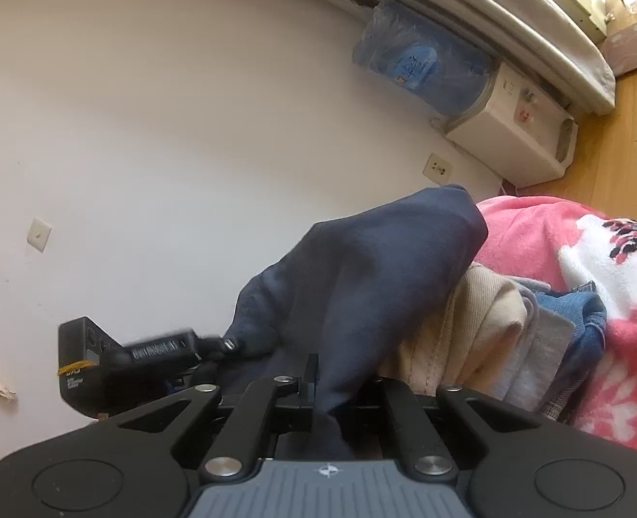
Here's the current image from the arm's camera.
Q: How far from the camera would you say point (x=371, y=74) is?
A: About 97.0 cm.
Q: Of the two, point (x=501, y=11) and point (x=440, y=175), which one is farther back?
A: The farther one is point (x=440, y=175).
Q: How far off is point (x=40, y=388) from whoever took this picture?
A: Its depth is about 83.7 cm.
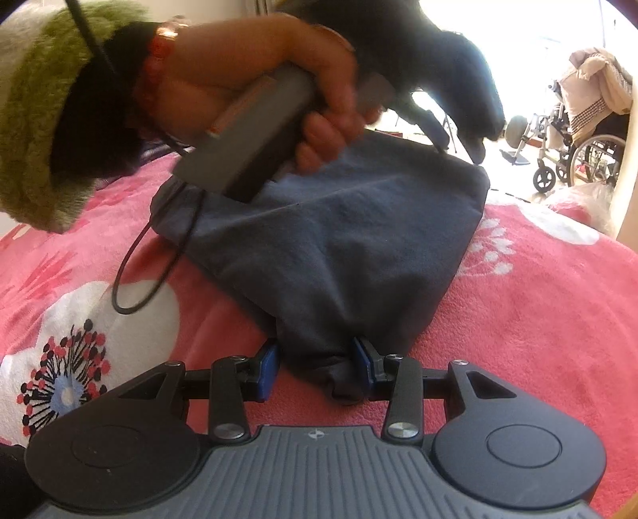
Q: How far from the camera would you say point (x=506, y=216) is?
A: About 22.5 cm.
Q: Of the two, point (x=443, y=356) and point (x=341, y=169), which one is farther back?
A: The farther one is point (x=341, y=169).
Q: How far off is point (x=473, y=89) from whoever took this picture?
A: Its depth is about 12.2 cm.
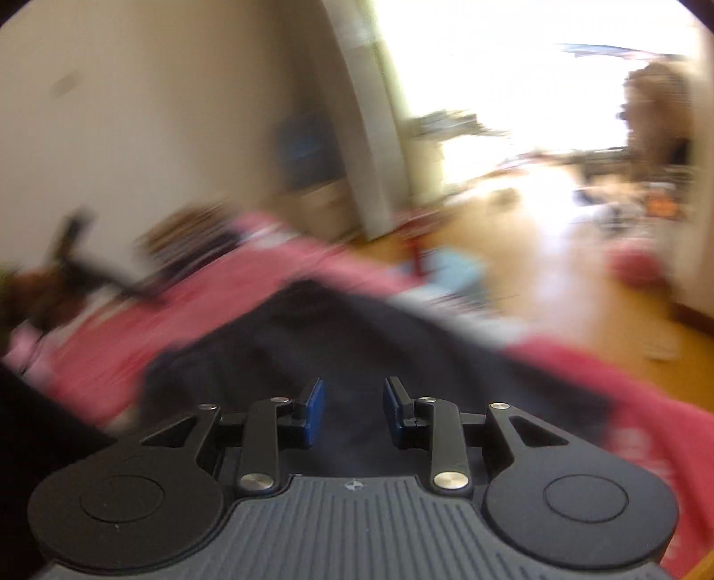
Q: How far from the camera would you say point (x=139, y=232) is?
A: About 126.2 cm.
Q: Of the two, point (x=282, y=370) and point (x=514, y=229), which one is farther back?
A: The farther one is point (x=514, y=229).
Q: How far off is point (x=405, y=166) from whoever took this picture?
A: Its depth is about 177.5 cm.
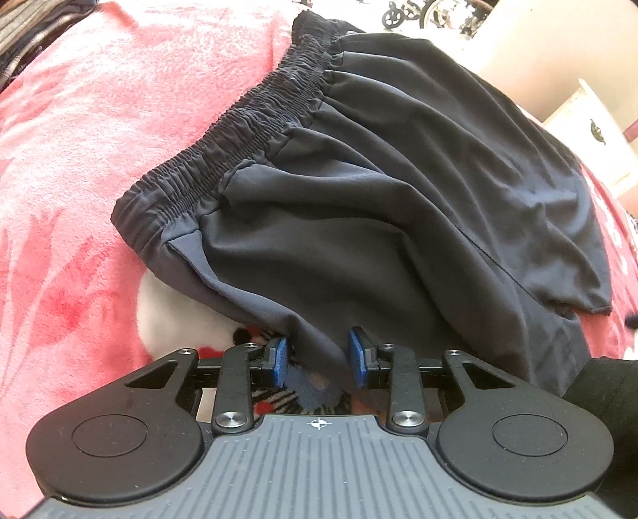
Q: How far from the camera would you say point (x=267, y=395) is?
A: About 13.1 cm.
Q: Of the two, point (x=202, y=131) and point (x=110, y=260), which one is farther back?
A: The farther one is point (x=202, y=131).
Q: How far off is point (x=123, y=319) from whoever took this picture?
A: Its depth is about 13.0 cm.
